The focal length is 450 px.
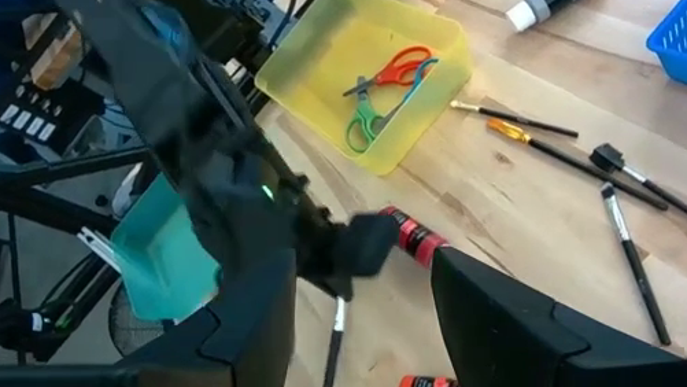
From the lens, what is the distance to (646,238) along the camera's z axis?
0.368 m

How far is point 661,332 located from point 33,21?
1925 millimetres

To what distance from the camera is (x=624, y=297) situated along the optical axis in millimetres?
359

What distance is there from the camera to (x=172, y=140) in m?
0.323

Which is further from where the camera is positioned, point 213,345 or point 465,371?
point 465,371

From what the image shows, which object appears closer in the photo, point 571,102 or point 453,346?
point 453,346

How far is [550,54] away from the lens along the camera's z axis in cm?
47.8

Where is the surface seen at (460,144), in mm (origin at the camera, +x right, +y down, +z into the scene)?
(127, -54, 495)

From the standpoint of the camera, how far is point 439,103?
0.516m

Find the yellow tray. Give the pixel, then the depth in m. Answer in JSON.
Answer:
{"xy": [322, 36], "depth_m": 0.671}

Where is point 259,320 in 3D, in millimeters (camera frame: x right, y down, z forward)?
(-13, 20, 69)

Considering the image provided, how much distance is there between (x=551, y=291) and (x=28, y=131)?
1.806 metres

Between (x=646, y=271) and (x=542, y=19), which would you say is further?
(x=542, y=19)

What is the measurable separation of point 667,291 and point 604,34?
0.260 metres

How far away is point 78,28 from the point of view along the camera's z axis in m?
0.328

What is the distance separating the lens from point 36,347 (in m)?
0.736

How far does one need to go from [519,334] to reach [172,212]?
70.7cm

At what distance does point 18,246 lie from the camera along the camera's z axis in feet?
10.118
